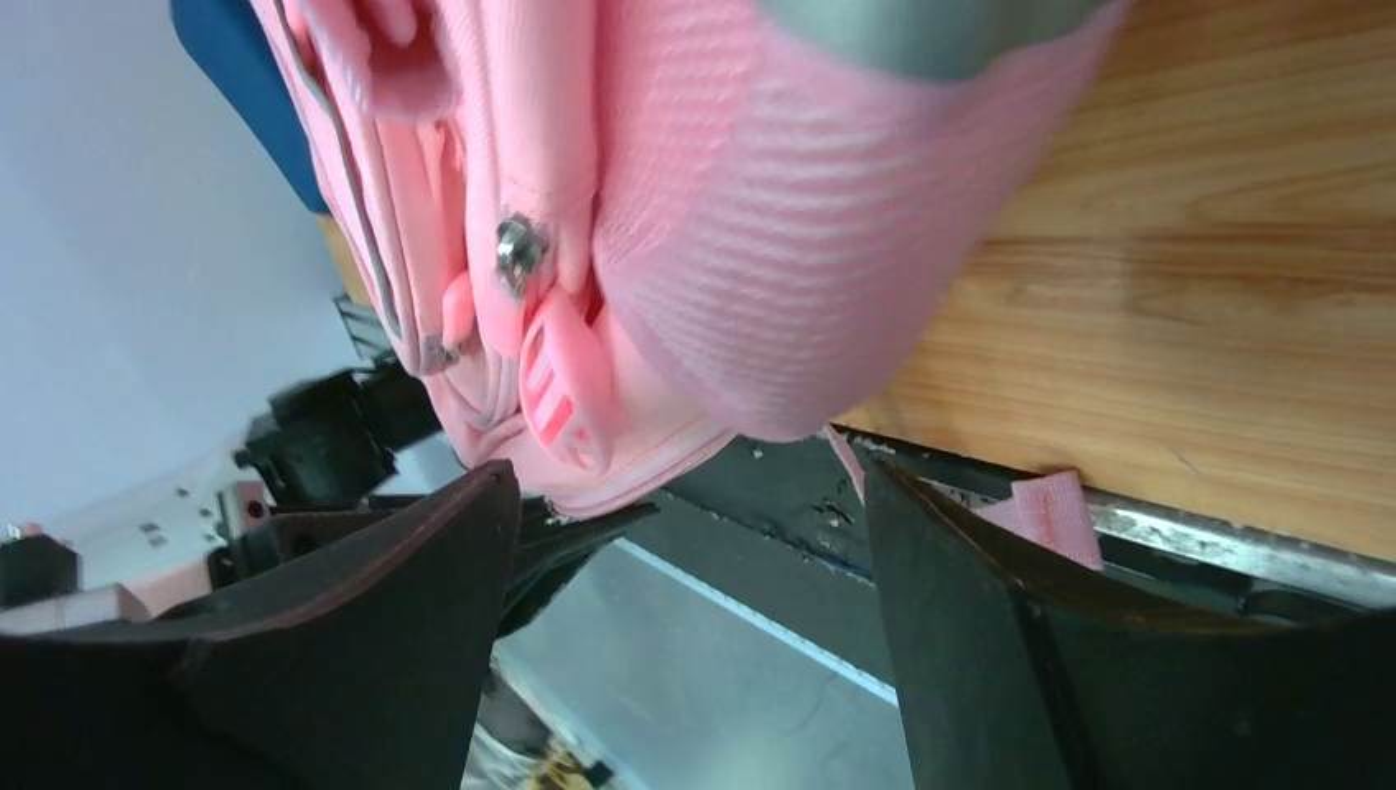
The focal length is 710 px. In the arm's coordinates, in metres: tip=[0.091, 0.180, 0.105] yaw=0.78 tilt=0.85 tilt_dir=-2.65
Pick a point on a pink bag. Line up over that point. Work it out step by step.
Pink bag: at (670, 124)
Going straight down, the gripper lands at: (719, 440)
Gap right in the image ≈ 0.002 m
Gap up in the image ≈ 0.073 m
Image right, in the arm's axes = (cos(yaw), sin(yaw)) = (cos(0.78), sin(0.78)) = (0.711, 0.703)
Image up, in the arm's axes = (-sin(yaw), cos(yaw)) = (-0.703, 0.711)
Move = gap right × image right + gap up × image up = 0.002 × (0.711, 0.703) + 0.073 × (-0.703, 0.711) = (-0.050, 0.053) m
Goal = tip + move = (0.091, 0.180) + (-0.050, 0.053) = (0.041, 0.233) m
Distance to move = √((-0.050)² + 0.053²) = 0.073 m
Lined up before the move (within 0.02 m)? 0.073 ≥ 0.02, so no
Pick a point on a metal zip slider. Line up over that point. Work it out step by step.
Metal zip slider: at (521, 247)
Going straight down, the gripper lands at: (719, 440)
Gap right in the image ≈ -0.032 m
Gap up in the image ≈ 0.044 m
Image right, in the arm's axes = (cos(yaw), sin(yaw)) = (cos(0.78), sin(0.78)) = (0.711, 0.703)
Image up, in the arm's axes = (-sin(yaw), cos(yaw)) = (-0.703, 0.711)
Move = gap right × image right + gap up × image up = -0.032 × (0.711, 0.703) + 0.044 × (-0.703, 0.711) = (-0.054, 0.009) m
Goal = tip + move = (0.091, 0.180) + (-0.054, 0.009) = (0.037, 0.189) m
Distance to move = √((-0.054)² + 0.009²) = 0.055 m
Lined up before the move (within 0.02 m)? 0.055 ≥ 0.02, so no
